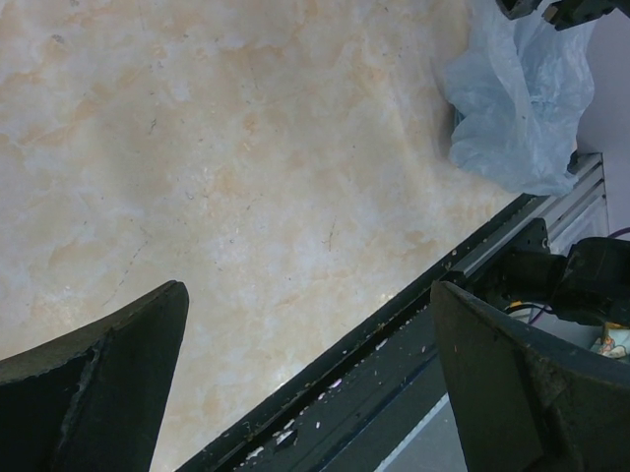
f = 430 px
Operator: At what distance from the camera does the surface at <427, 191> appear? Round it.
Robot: The depth is 0.45 meters.
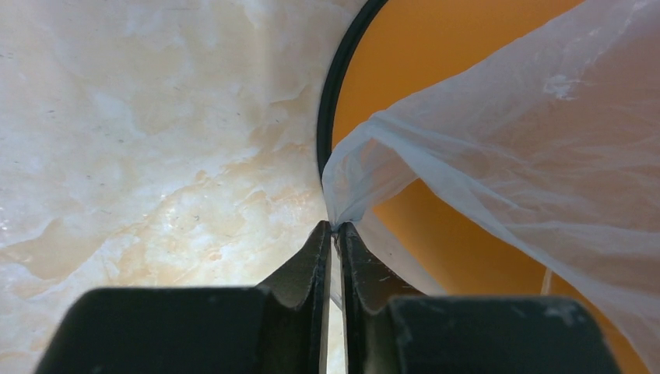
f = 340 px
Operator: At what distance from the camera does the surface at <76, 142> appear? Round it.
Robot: The depth is 0.16 meters.
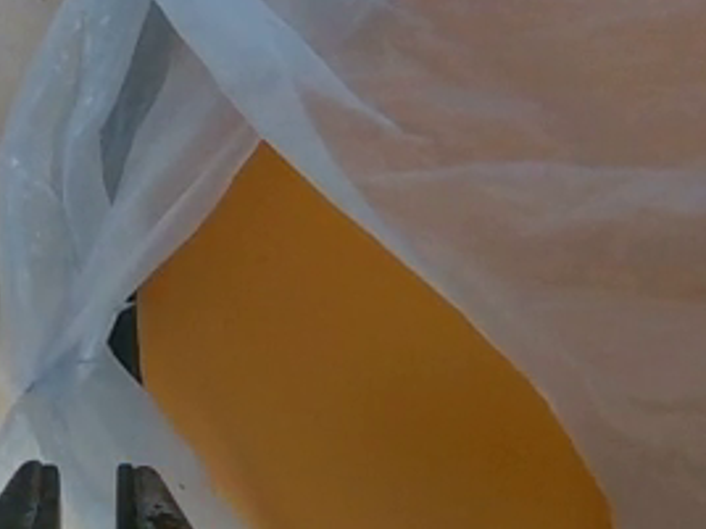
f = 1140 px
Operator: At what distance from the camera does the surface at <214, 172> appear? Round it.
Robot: The depth is 0.19 meters.
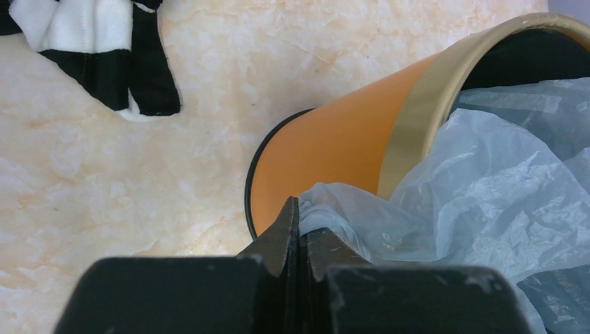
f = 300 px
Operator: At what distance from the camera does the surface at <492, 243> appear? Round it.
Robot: The depth is 0.12 meters.
